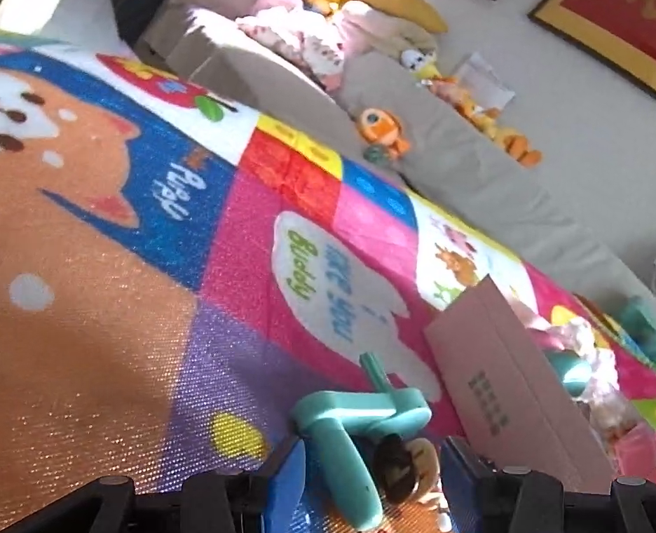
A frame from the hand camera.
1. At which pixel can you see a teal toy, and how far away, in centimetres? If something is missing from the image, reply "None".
(352, 430), 20.1 centimetres
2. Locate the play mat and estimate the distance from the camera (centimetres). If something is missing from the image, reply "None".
(19, 314), 14.4 centimetres
